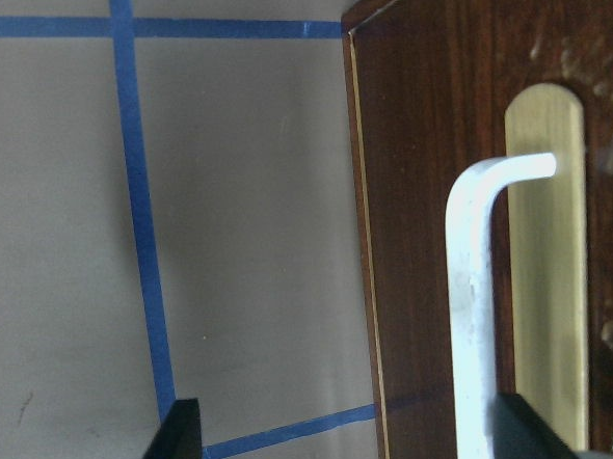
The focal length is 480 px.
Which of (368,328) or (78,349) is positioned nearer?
(78,349)

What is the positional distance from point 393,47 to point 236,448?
23.8 cm

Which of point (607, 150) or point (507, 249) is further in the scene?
point (507, 249)

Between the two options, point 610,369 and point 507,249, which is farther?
point 507,249

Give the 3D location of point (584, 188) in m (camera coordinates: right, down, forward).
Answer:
(0.079, -0.012, 0.137)

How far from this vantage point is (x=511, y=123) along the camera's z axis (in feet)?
0.516

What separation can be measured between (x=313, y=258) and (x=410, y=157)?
0.297ft

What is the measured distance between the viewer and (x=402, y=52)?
0.738 ft

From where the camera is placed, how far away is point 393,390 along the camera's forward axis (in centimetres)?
28.4

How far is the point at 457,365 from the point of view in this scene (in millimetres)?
152

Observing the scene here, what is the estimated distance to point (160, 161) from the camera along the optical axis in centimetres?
25.7

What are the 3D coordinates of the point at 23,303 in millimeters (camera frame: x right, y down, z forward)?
(-142, 37, 241)

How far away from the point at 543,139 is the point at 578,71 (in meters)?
0.021

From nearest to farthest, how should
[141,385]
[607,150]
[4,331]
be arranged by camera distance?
[607,150]
[4,331]
[141,385]

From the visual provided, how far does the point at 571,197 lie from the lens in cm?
13.8

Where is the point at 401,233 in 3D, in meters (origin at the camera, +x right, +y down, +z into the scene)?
(0.049, 0.002, 0.249)

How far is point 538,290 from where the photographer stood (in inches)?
6.06

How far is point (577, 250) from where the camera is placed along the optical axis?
0.456 feet

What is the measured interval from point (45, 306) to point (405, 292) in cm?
18.6

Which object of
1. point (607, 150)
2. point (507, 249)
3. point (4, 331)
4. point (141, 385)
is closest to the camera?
point (607, 150)

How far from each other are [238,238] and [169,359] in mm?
77

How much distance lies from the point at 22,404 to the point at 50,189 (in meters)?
0.111

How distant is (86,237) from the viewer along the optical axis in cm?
24.8
